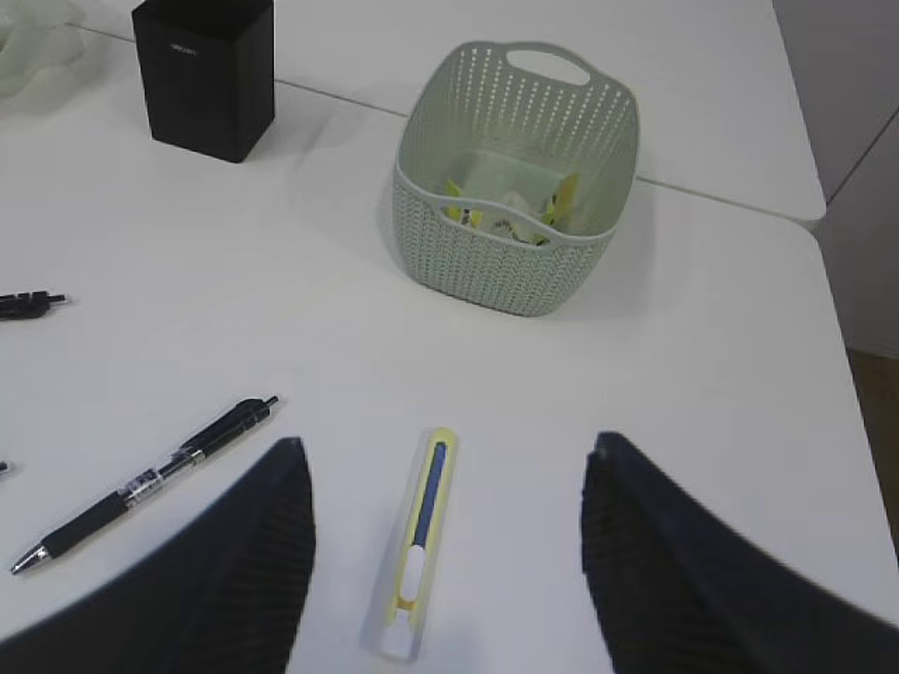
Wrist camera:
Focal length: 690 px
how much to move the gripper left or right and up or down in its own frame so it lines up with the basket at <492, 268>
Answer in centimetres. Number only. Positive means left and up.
-3.6, -8.5
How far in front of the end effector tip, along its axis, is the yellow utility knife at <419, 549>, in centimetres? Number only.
16.9
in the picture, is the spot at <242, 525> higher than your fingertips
no
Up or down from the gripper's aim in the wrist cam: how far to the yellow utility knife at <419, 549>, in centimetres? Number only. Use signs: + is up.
-18.2
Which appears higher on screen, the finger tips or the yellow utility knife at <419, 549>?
the finger tips
